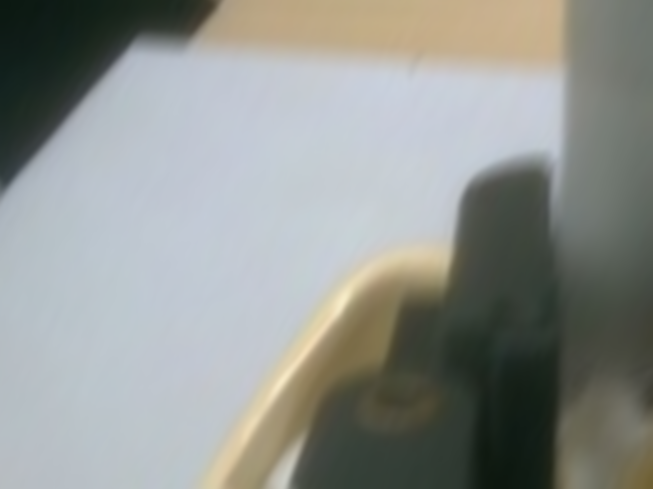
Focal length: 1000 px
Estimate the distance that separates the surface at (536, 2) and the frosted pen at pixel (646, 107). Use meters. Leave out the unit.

0.362

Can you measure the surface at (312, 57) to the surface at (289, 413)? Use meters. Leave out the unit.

0.299

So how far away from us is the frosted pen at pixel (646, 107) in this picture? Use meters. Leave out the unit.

0.073

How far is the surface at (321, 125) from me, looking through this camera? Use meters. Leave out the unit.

0.406

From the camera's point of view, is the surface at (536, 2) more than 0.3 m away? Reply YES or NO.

YES.

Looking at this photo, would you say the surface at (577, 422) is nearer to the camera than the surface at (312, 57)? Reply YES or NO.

YES.

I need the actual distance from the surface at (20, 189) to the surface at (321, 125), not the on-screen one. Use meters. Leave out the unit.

0.169

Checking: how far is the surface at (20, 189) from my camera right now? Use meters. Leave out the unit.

0.500

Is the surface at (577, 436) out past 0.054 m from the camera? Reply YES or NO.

YES.

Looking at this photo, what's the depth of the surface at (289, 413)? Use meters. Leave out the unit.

0.165

